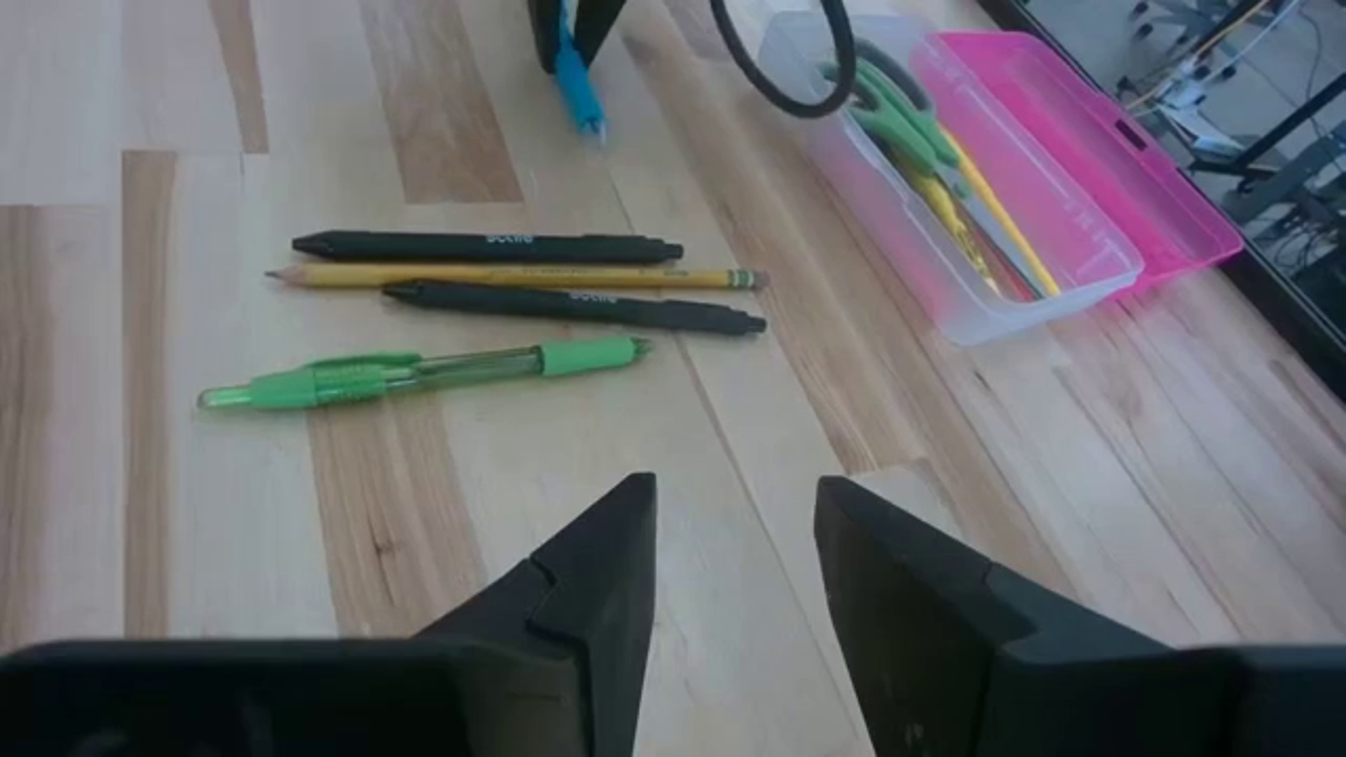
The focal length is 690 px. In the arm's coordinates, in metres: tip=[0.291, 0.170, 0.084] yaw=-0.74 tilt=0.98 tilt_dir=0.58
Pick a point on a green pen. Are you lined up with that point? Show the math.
Green pen: at (358, 377)
Going straight down, the gripper lands at: (580, 643)
Gap right in the image ~ -0.075 m
Gap up in the image ~ 0.071 m
Image right, in the arm's axes = (cos(yaw), sin(yaw)) = (cos(-0.74), sin(-0.74)) = (0.738, -0.674)
Image up, in the arm's axes = (-sin(yaw), cos(yaw)) = (0.674, 0.738)
Move = gap right * image right + gap up * image up = -0.075 * (0.738, -0.674) + 0.071 * (0.674, 0.738) = (-0.007, 0.103) m
Target = tip + move = (0.291, 0.170) + (-0.007, 0.103) = (0.284, 0.273) m
Length of the move = sqrt((-0.007)**2 + 0.103**2) = 0.103 m
Lined up (within 0.02 m)? 0.103 >= 0.02, so no
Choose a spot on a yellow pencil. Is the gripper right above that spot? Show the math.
Yellow pencil: at (310, 274)
Going straight down, the gripper lands at: (580, 643)
Gap right in the image ~ -0.100 m
Gap up in the image ~ 0.110 m
Image right, in the arm's axes = (cos(yaw), sin(yaw)) = (cos(-0.74), sin(-0.74)) = (0.738, -0.674)
Image up, in the arm's axes = (-sin(yaw), cos(yaw)) = (0.674, 0.738)
Move = gap right * image right + gap up * image up = -0.100 * (0.738, -0.674) + 0.110 * (0.674, 0.738) = (0.000, 0.149) m
Target = tip + move = (0.291, 0.170) + (0.000, 0.149) = (0.291, 0.319) m
Length of the move = sqrt(0.000**2 + 0.149**2) = 0.149 m
Lined up (within 0.02 m)? 0.149 >= 0.02, so no
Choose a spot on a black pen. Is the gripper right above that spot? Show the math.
Black pen: at (470, 297)
Going straight down, the gripper lands at: (580, 643)
Gap right in the image ~ -0.049 m
Gap up in the image ~ 0.113 m
Image right, in the arm's axes = (cos(yaw), sin(yaw)) = (cos(-0.74), sin(-0.74)) = (0.738, -0.674)
Image up, in the arm's axes = (-sin(yaw), cos(yaw)) = (0.674, 0.738)
Move = gap right * image right + gap up * image up = -0.049 * (0.738, -0.674) + 0.113 * (0.674, 0.738) = (0.040, 0.116) m
Target = tip + move = (0.291, 0.170) + (0.040, 0.116) = (0.331, 0.286) m
Length of the move = sqrt(0.040**2 + 0.116**2) = 0.123 m
Lined up (within 0.02 m)? 0.123 >= 0.02, so no
